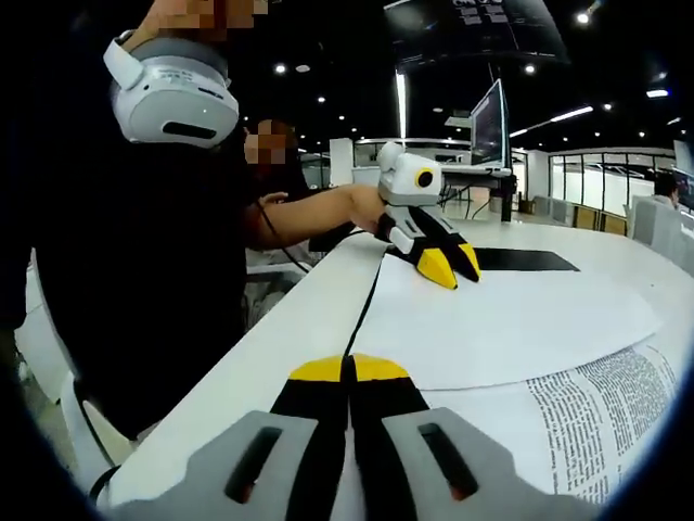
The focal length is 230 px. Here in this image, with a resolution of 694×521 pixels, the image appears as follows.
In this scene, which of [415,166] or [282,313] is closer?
[282,313]

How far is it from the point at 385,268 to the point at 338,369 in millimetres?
172

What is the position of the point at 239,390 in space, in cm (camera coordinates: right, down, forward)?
(-6.4, 7.9, 10.7)

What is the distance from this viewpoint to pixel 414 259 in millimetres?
239

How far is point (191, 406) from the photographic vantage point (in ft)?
0.284

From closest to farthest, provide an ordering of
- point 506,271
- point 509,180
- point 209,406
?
point 209,406 → point 506,271 → point 509,180

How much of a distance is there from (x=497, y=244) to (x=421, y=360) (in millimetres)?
345

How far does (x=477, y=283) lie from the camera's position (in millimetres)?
220

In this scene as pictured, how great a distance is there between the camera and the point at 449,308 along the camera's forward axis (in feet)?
0.587

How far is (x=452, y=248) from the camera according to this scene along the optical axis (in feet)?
0.830

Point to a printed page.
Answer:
(591, 402)

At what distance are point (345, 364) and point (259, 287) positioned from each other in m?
0.445

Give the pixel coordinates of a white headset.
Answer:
(174, 98)

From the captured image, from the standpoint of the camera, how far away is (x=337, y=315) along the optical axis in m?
0.189

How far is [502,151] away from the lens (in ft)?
1.341

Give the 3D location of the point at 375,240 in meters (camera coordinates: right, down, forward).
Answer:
(0.052, -0.031, 0.429)

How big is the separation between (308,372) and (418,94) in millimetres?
4851

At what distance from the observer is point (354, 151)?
18.694 ft

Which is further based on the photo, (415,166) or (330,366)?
(415,166)
